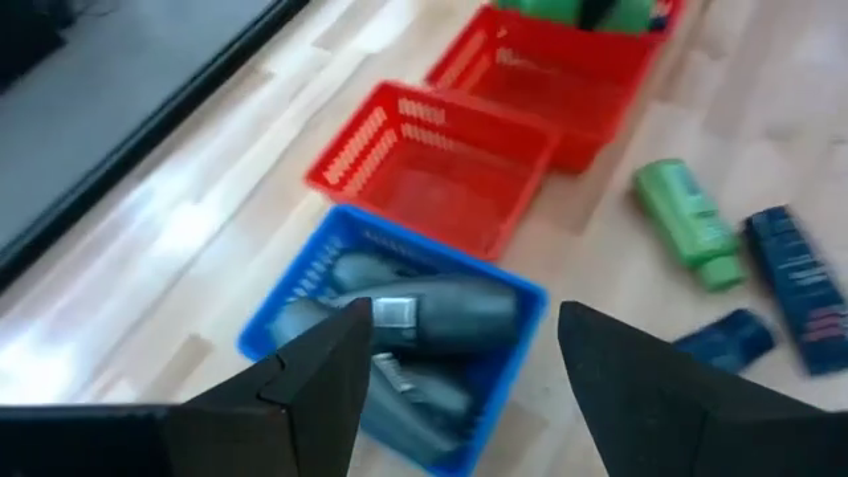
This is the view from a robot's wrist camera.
Question: Quick one: lateral offset from the jaws to the blue tray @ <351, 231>?
A) 64mm to the left
B) 64mm to the right
Answer: A)

Question: Please report the left/right offset of the cap @ <720, 272> from the gripper.
A) 180mm to the right
B) 180mm to the left
Answer: A)

Question: Align with the green bottle @ <696, 232>: left or right?
A) left
B) right
Answer: B)

Question: Along the approach direction, how far must the gripper still advance to reach the blue tray?
A) 602mm
B) 339mm
C) 190mm
D) 107mm
Answer: C)

Question: The cap @ <720, 272>: how far in front of the fingers, along the direction the hand points?
A) 159mm
B) 228mm
C) 327mm
D) 469mm
Answer: A)

